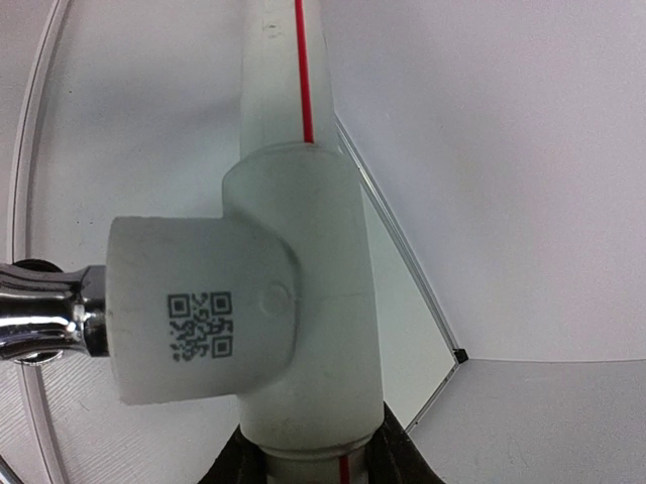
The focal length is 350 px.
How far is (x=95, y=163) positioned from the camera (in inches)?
15.39

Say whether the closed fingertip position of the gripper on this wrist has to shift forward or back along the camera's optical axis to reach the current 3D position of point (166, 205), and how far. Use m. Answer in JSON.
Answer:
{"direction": "forward", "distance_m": 0.342}

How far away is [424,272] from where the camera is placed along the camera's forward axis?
0.683 meters

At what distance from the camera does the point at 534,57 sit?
13.50 inches

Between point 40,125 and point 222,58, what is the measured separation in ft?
1.023

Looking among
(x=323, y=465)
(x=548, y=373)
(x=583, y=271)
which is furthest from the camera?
(x=548, y=373)

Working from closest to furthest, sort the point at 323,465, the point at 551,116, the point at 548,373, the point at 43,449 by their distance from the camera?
the point at 323,465
the point at 43,449
the point at 551,116
the point at 548,373

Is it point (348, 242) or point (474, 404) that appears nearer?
point (348, 242)

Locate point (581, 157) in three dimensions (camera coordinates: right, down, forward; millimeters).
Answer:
(355, -113, 361)

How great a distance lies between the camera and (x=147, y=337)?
0.162 ft

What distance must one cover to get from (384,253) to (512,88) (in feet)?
1.170

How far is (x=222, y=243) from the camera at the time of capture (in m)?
0.061

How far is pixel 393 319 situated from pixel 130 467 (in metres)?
0.486

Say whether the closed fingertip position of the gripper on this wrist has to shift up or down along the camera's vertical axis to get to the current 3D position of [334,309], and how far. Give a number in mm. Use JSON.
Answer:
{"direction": "up", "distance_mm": 38}

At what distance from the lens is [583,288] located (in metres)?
0.436

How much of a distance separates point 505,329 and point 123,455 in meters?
0.673

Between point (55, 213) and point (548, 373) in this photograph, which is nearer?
point (55, 213)

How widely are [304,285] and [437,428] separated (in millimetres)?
640

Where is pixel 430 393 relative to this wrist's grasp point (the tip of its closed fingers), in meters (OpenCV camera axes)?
(0.226, 0.249, 0.527)

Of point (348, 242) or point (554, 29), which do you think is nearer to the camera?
point (348, 242)

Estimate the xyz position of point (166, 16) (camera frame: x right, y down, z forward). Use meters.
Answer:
(-0.258, -0.390, 0.474)

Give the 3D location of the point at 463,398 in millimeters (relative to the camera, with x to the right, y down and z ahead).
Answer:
(291, 307, 594)

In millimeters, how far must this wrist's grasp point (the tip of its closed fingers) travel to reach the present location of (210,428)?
395

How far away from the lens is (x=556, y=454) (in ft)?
1.193

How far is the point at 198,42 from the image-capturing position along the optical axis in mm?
499

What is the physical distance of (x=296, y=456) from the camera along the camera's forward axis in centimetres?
6.2

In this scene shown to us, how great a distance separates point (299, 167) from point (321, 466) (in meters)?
0.064
